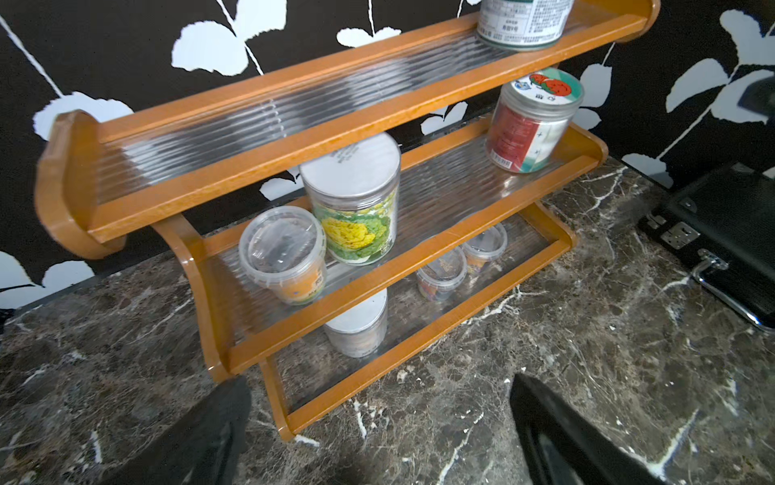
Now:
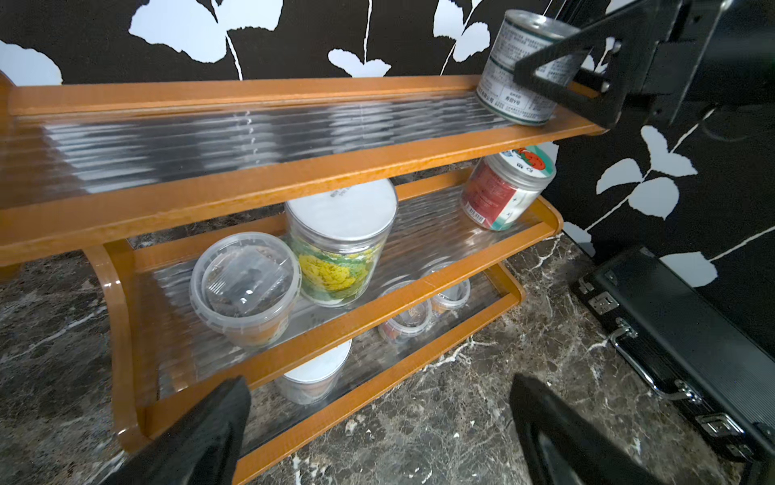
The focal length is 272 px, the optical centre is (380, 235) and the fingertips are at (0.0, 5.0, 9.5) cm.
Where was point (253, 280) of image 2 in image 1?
[286, 244]
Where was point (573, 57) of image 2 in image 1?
out of view
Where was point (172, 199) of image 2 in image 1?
[205, 179]
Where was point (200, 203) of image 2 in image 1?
[223, 178]
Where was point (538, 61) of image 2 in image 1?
out of view
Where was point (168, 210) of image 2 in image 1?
[202, 187]
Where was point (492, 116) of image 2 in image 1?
[494, 51]
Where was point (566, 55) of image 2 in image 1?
out of view
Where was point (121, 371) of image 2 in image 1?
[205, 325]
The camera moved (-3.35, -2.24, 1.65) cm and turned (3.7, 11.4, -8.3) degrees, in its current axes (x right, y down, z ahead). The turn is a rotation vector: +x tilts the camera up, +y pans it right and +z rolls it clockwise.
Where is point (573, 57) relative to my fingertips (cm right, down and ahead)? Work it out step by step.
Same point in image 1: out of view, so can't triangulate
Depth ≈ 20.3 cm
Right of the camera ≈ 14.5 cm
Down from the camera ≈ -12.5 cm
From the fingertips = (right, down, depth) − fingertips = (14.5, -12.5, 20.3) − (0.0, 5.0, 9.5) = (14.5, -17.5, 10.8) cm
Would closing now pinch that exact spot? no
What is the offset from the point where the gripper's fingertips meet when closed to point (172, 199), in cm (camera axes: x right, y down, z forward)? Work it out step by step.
Same point in image 1: (205, 179)
Lens distortion: small
Corrected for the turn = (205, 179) rotated by (-3.7, -11.4, 8.3) degrees = (131, 157)
Disparity in y = 157 − 199 = -42 px
Pixels from centre = 157 − 235 = -78 px
Depth = (focal length × move down − pixels from centre × move ahead) ÷ disparity = (272 × (-2.24) − (-78) × 1.65) ÷ (-42) = (-609.28 − (-128.7)) ÷ (-42) = -480.58 ÷ (-42) = 11.4 cm
Right of the camera = (x − centre x) × depth ÷ focal length = (172 − 380) × 11.4 ÷ 272 = -8.7 cm
Down from the camera = (y − centre y) × depth ÷ focal length = (199 − 235) × 11.4 ÷ 272 = -1.5 cm
From the fingertips = (right, down, depth) − fingertips = (-8.7, -1.5, 11.4) − (0.0, 5.0, 9.5) = (-8.7, -6.5, 1.9) cm
Would closing now pinch that exact spot? no
